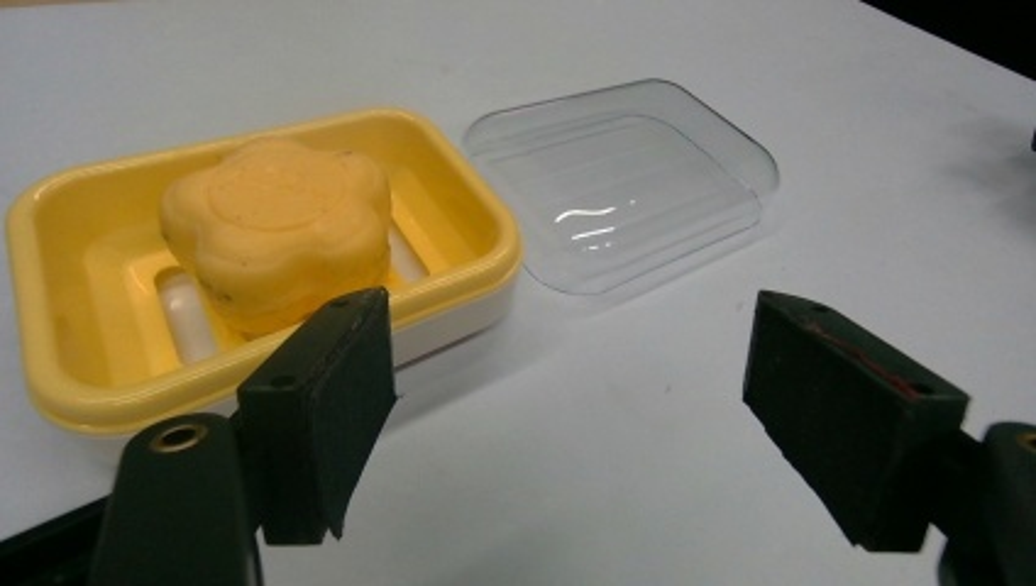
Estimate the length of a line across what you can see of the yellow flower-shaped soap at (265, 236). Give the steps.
Actual size ≈ 6.1 cm
Edge pixels: (190, 273), (385, 178)
Apparent size = √((385 − 190)² + (273 − 178)²) = 217 px
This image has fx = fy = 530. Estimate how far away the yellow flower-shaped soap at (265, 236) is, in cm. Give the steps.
Distance from the camera = focal length × actual size / apparent size = 530 × 6.1 / 217 = 14.9 cm
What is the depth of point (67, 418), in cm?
11.5
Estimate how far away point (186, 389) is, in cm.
12.0
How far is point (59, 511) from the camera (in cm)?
13.1
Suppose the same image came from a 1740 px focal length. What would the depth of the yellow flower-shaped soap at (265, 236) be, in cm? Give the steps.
Distance from the camera = focal length × actual size / apparent size = 1740 × 6.1 / 217 = 48.9 cm
